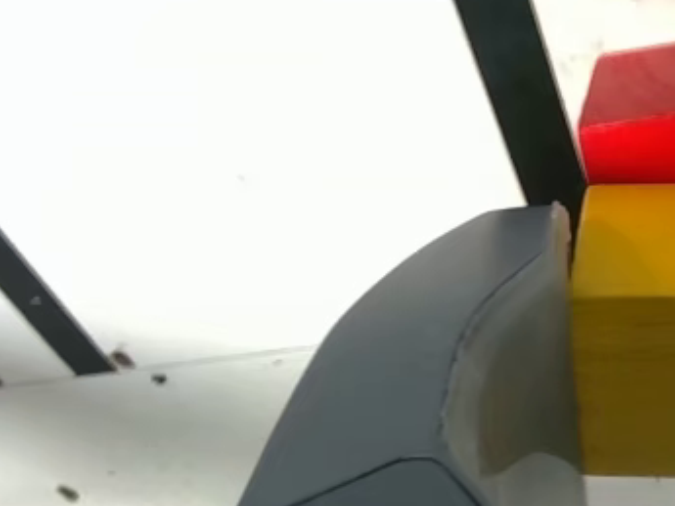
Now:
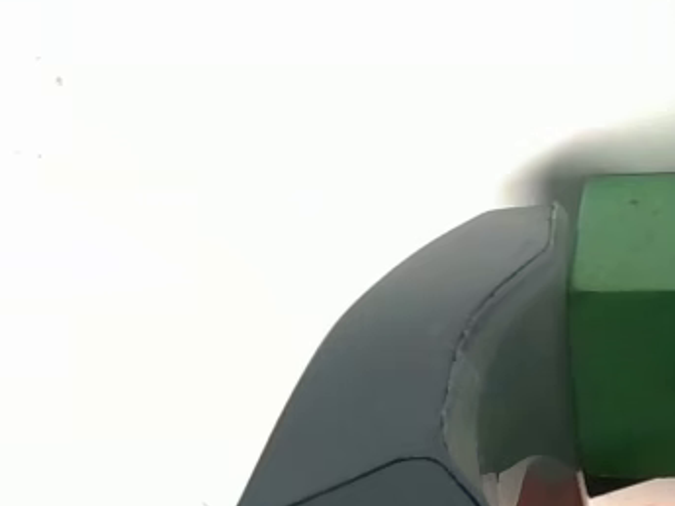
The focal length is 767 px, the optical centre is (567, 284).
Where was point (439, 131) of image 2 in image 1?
out of view
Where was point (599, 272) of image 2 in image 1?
moved
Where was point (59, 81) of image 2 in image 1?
out of view
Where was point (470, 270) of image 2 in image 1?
moved
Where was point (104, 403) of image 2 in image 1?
out of view
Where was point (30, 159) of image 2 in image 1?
out of view
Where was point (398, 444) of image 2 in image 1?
on the gripper
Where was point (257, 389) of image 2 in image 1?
out of view
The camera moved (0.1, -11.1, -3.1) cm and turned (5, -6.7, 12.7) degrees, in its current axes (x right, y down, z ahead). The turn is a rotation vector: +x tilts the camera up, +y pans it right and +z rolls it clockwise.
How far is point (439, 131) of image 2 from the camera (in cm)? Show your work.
Match in image 1: out of view, so can't triangulate
Estimated depth ≈ 14.9 cm
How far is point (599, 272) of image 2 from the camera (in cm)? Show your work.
Match in image 1: it moved, so can't triangulate
Estimated depth ≈ 11.6 cm
